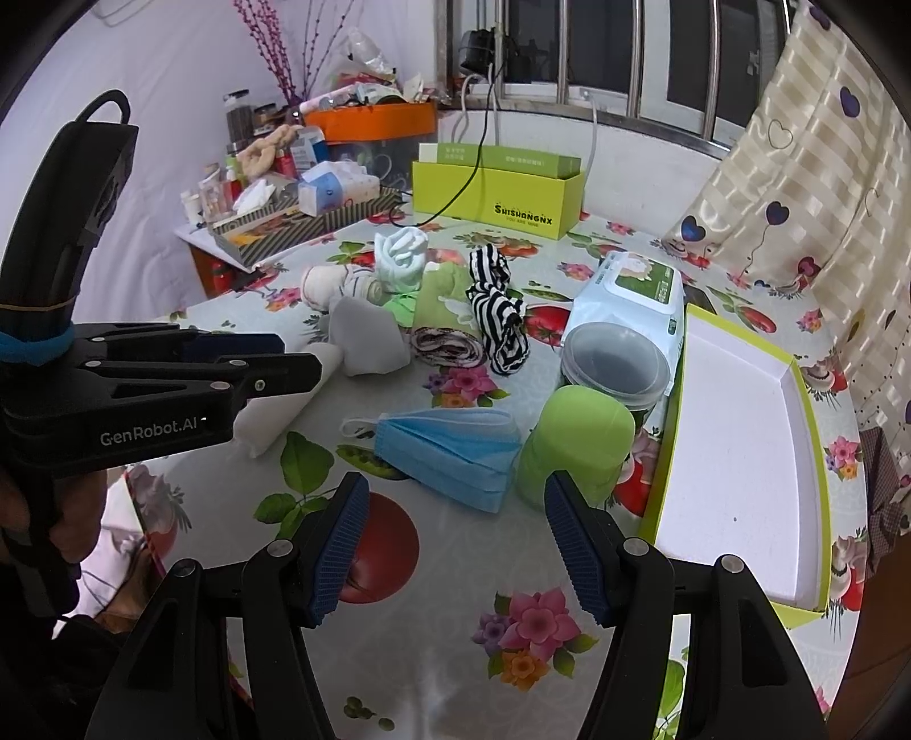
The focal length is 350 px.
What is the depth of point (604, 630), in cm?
13.5
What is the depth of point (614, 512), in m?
0.18
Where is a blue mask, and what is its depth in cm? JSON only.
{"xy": [463, 453], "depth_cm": 18.2}
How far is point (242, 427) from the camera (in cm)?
19.5
